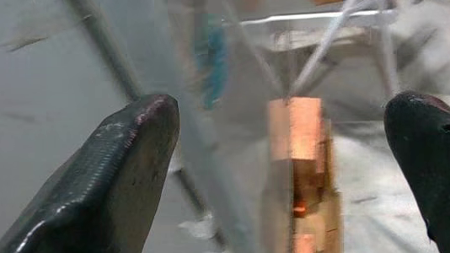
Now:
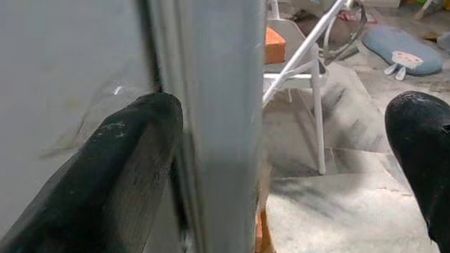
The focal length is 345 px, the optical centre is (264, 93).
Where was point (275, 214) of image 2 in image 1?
[344, 155]
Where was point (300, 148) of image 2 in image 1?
[377, 92]
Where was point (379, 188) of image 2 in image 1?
out of view
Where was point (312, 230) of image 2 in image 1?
[380, 173]
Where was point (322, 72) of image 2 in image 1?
[391, 7]
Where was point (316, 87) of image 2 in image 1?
[382, 23]
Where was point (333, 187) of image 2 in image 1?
hidden
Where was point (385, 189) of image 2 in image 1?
out of view
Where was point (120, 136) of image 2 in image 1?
on the gripper
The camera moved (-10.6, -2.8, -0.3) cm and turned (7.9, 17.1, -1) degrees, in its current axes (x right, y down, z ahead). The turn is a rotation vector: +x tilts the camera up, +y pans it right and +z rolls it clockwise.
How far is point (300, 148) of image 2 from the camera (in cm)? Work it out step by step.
Match in image 1: (377, 92)
Lens distortion: small
With the camera's turn undone = (377, 92) rotated by (-7.9, -17.1, 1) degrees = (270, 140)
Shift in x = 270 - 300 = -30 px
Pixels from centre = 270 - 264 = 6 px
Depth = (focal length * move right - pixels from centre * move ahead) / shift = (345 * (-10.6) - 6 * (-0.3)) / (-30) = (-3657 - (-1.8)) / (-30) = -3655.2 / (-30) = 121.8 cm
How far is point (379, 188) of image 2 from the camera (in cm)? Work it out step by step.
Match in image 1: out of view, so can't triangulate
Depth ≈ 110.2 cm
